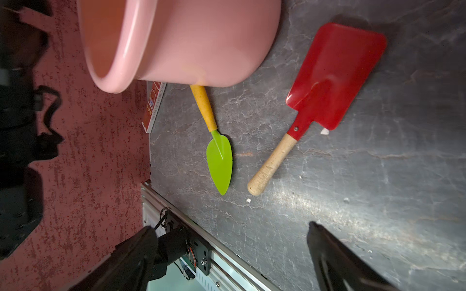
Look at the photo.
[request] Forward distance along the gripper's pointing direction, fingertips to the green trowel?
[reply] About 21.3 cm
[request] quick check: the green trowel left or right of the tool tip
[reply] Left
